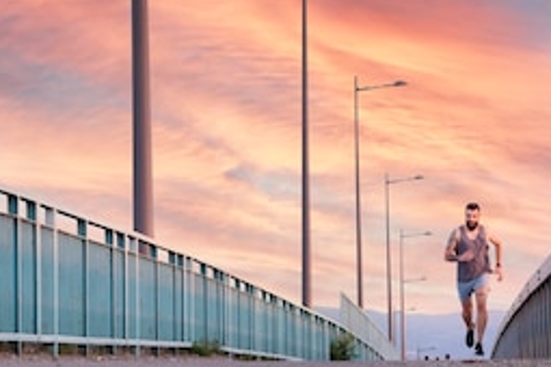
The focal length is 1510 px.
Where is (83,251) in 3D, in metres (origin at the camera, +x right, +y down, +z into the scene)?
(-2.45, 0.87, 19.37)

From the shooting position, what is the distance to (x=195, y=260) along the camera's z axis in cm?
2554

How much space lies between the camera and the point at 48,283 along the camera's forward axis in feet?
57.9

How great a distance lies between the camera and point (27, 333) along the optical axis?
1673cm

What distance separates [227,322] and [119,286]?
761 cm

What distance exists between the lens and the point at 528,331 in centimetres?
3322

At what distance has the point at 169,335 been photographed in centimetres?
2348

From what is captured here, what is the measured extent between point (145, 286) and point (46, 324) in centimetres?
494

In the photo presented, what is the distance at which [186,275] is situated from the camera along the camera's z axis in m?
25.1

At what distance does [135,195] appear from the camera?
22.8 meters

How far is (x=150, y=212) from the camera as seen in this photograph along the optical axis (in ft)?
75.3

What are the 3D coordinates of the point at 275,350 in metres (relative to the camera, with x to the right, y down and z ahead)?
(0.00, 3.65, 32.92)

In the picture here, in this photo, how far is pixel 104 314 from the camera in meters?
19.9

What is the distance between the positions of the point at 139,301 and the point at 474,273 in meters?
5.29

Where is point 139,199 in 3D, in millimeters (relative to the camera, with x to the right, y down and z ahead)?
(-2036, 243, 22713)
